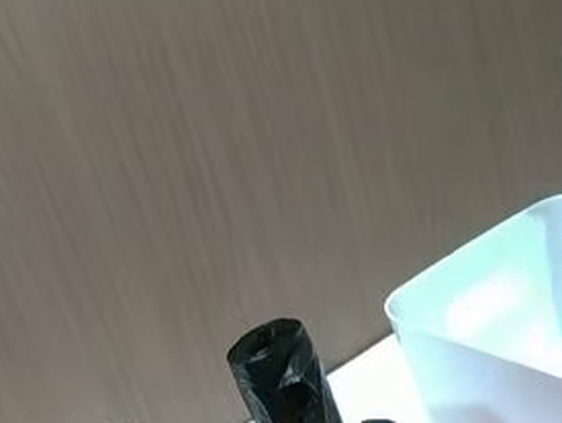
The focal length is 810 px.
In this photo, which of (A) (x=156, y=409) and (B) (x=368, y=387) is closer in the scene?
(A) (x=156, y=409)

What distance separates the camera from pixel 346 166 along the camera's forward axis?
66.4cm

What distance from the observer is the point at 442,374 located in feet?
1.618

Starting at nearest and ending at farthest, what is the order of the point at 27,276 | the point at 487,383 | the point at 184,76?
the point at 487,383 → the point at 27,276 → the point at 184,76

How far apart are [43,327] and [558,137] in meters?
0.509

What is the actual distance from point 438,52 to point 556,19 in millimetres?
139

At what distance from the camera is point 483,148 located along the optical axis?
74.1cm

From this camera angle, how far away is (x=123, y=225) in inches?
22.21

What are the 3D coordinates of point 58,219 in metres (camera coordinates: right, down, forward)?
(-0.152, 0.006, 0.536)

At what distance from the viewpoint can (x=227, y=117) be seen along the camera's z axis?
0.599 m

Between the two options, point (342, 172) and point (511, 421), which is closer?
point (511, 421)

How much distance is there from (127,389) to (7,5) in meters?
0.284

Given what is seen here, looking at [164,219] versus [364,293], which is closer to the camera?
[164,219]

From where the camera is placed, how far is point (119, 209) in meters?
0.561

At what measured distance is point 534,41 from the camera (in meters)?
0.752

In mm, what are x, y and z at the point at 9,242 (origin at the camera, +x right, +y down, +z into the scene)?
(-181, 21, 520)

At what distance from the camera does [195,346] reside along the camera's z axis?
610 millimetres

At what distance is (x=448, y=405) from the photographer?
1.666 feet

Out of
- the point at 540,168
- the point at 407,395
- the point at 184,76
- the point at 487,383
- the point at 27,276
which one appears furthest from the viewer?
the point at 540,168

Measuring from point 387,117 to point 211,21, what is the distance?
0.584 ft

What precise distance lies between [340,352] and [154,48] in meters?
0.300

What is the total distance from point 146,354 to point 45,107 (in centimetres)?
19.5

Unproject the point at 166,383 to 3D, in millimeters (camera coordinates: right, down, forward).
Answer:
(-86, 128, 599)
